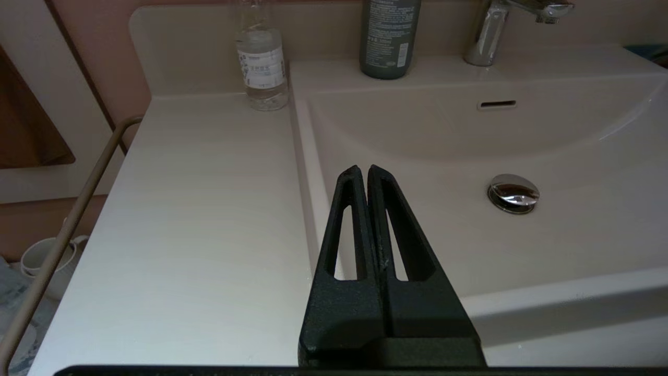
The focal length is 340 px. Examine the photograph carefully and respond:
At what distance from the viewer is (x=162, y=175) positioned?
0.417 metres

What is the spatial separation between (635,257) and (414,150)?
1.004 ft

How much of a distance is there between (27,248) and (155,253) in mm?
661

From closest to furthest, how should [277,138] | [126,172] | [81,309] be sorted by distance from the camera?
[81,309] → [126,172] → [277,138]

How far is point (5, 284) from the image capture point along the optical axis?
1.858ft

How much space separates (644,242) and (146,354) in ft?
1.859

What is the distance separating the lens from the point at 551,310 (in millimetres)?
256

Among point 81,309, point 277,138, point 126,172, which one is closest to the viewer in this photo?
point 81,309

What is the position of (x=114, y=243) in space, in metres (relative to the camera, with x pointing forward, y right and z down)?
(0.342, -0.225, 0.051)

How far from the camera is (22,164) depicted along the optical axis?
0.565m

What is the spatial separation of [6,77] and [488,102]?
0.694 metres

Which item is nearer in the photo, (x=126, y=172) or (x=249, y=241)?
(x=249, y=241)

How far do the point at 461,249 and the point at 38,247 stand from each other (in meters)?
0.867

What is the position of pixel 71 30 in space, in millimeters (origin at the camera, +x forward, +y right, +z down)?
(470, -371, -231)

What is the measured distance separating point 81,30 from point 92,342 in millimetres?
440

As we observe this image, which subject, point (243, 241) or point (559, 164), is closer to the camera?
point (243, 241)

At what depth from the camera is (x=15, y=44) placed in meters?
0.458

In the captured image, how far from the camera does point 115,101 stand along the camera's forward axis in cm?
56.2

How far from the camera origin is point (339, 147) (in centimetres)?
48.3

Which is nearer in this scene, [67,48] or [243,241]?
[243,241]

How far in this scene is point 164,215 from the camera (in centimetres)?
37.2

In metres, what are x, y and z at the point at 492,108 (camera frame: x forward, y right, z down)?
(0.509, 0.241, -0.129)

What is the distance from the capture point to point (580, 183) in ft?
1.652
